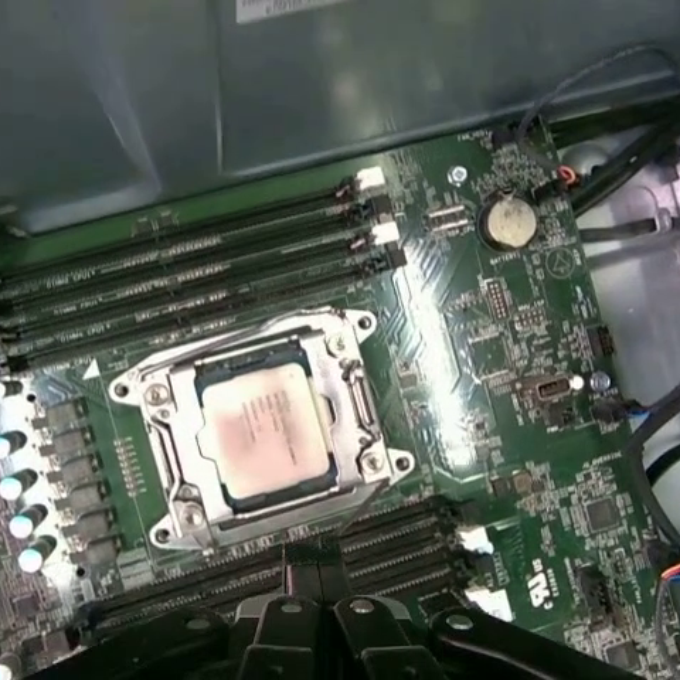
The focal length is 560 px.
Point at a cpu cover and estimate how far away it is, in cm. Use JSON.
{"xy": [344, 410], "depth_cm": 20.8}
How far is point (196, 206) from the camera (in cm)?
21.0
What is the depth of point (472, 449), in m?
0.22
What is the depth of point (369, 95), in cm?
16.8
